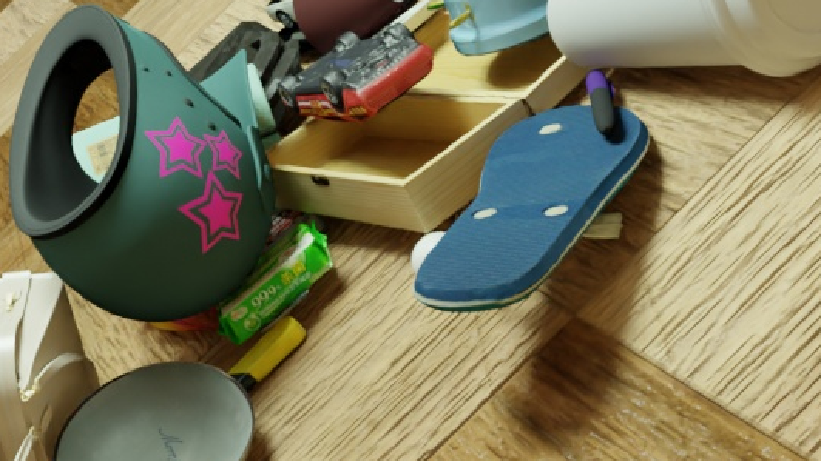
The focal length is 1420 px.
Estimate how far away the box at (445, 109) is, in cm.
116.0
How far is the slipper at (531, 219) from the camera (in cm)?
93.2
